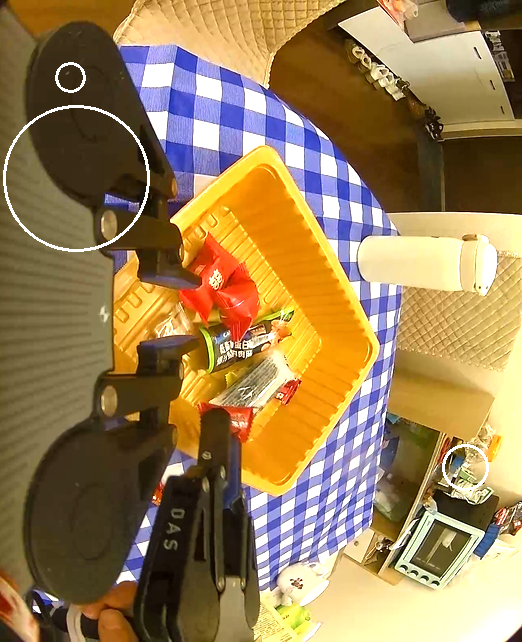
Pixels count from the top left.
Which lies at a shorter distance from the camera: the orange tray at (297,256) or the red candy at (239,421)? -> red candy
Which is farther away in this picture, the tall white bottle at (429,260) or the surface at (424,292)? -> surface at (424,292)
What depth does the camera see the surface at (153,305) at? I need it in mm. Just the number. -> 234
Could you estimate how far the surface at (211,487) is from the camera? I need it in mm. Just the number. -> 127
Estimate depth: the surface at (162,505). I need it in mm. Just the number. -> 106
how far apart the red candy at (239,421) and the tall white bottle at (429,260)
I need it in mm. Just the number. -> 286
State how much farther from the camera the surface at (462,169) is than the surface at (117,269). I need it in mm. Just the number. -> 1934
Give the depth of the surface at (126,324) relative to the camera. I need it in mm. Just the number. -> 221
